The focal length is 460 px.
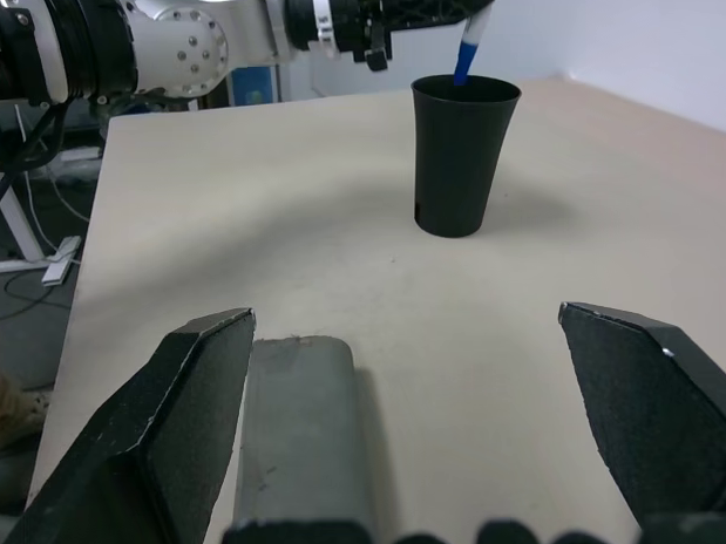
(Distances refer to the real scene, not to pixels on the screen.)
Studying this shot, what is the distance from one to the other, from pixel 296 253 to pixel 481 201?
15.1 cm

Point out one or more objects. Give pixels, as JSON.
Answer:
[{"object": "beige table", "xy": [643, 215]}]

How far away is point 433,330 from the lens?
0.961ft

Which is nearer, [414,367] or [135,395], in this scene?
[135,395]

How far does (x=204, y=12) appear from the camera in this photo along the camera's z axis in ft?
0.918

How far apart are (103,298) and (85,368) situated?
2.58 inches

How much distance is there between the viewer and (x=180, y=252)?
36.3 cm

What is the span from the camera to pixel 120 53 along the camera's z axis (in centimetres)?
25.8

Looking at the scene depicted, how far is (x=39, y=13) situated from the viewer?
229 millimetres

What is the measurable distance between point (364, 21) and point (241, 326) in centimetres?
25.6

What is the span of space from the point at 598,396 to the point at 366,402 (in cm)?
16.9

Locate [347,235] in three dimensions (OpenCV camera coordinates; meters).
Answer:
(-0.012, -0.031, 0.383)

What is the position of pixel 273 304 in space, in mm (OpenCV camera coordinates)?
(-61, 22, 315)

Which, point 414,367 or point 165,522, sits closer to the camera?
point 165,522

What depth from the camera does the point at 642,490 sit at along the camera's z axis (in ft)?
0.244

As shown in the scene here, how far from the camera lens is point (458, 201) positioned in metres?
0.357

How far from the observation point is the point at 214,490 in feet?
0.255

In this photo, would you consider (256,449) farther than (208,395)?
Yes
